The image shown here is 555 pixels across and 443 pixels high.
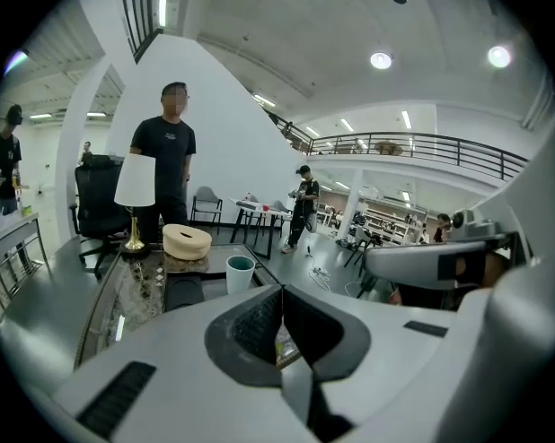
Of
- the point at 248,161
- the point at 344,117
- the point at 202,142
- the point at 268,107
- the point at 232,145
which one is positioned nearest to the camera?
the point at 202,142

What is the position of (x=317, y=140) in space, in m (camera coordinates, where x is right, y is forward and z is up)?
(1.684, 5.108, 3.435)

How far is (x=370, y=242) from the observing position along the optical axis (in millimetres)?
2250

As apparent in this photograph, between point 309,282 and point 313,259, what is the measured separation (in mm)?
785

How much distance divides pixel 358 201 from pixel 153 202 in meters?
4.582

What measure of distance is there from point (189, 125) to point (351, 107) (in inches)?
227.45

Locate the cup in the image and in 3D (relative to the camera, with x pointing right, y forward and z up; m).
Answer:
(239, 273), at (-0.101, 0.340, -0.139)

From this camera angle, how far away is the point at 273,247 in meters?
2.423

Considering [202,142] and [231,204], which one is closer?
[202,142]

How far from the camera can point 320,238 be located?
12.783 ft

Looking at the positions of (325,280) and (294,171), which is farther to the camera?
(294,171)

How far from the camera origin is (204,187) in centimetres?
226.7

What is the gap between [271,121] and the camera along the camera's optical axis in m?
2.665

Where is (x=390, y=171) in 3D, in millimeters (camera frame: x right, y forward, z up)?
(3087, 2971, 1365)

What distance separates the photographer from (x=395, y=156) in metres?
2.754

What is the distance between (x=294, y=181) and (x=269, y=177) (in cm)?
81.2

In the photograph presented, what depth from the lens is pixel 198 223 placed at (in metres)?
2.414

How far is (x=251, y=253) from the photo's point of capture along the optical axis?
0.713 metres

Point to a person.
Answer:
(164, 161)
